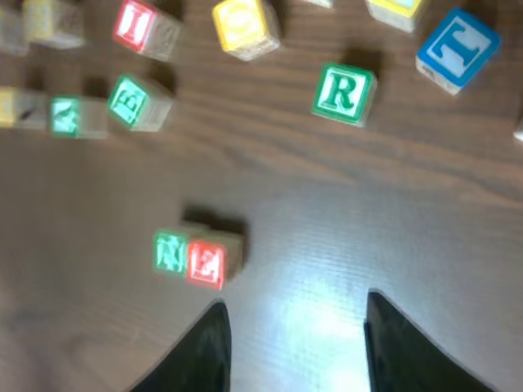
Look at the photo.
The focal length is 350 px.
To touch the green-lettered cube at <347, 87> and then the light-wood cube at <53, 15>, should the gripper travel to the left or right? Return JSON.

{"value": "left"}

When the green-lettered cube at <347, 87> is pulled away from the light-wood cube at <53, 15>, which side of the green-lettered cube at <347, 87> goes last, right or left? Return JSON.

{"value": "left"}

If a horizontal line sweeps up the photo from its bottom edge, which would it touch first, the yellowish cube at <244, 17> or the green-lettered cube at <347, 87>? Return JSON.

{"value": "the green-lettered cube"}

